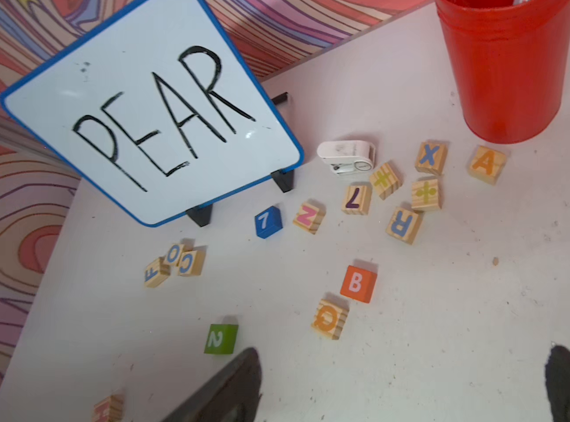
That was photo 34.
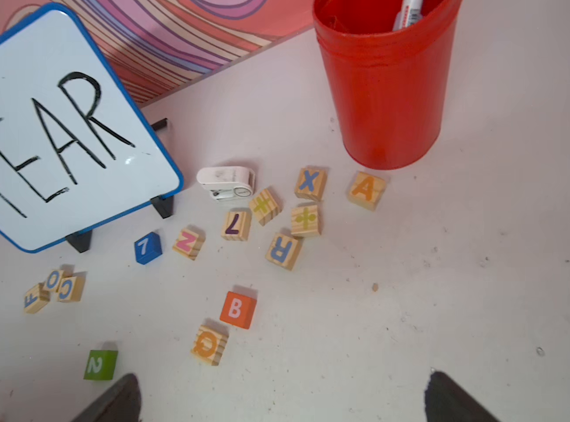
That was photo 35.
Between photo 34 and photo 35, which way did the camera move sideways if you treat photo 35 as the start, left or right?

left

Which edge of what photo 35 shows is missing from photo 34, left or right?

right

